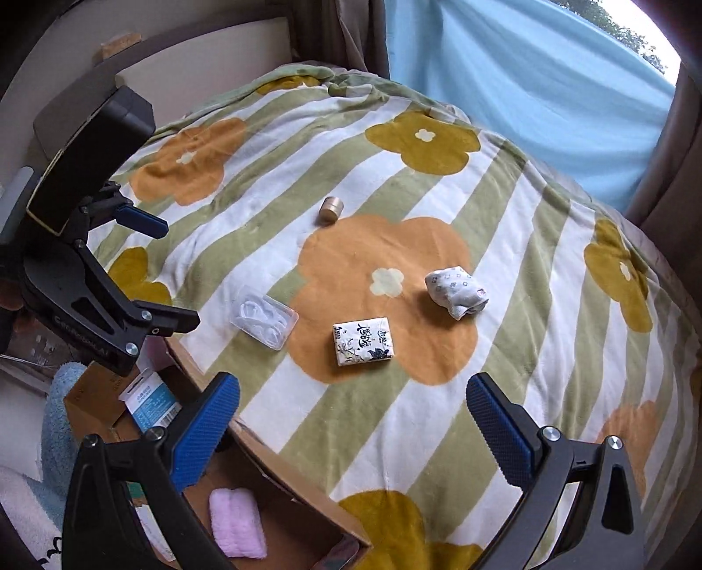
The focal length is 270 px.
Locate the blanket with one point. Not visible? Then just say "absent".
(549, 351)
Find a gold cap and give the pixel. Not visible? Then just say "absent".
(330, 209)
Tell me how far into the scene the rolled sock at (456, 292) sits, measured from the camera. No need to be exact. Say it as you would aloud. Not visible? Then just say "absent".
Thirty centimetres.
